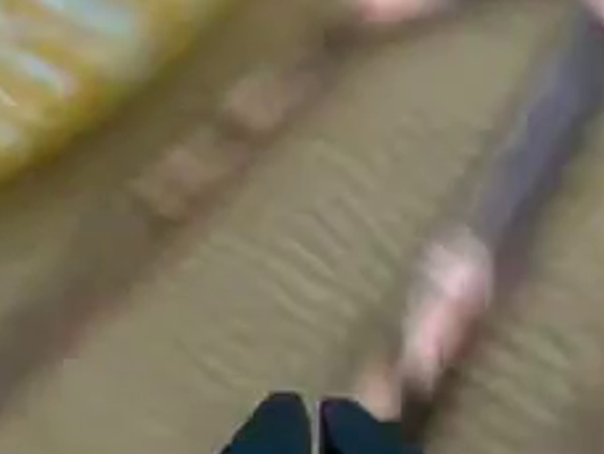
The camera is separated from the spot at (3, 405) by 0.152 metres.
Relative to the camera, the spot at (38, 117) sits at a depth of 0.142 metres.
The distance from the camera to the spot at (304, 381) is 0.142 metres.
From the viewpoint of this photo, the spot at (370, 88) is 0.148 metres away.
